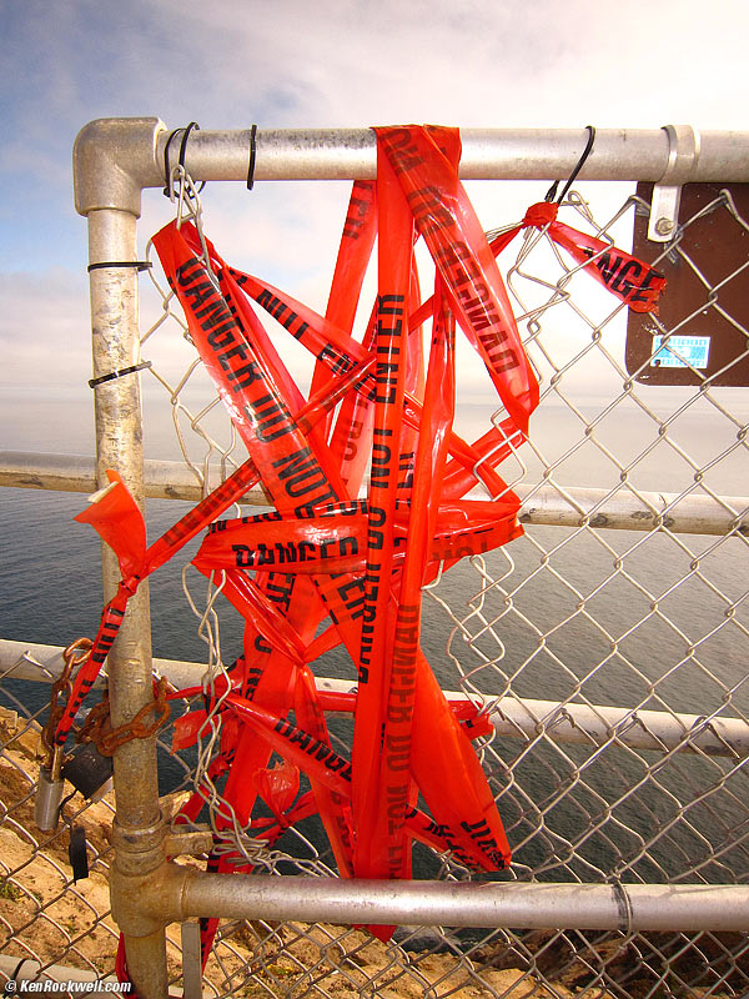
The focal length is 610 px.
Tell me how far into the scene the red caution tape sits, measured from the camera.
22 inches
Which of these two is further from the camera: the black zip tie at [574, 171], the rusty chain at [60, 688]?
the rusty chain
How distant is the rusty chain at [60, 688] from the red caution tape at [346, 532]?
13 inches
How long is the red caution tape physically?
31 inches
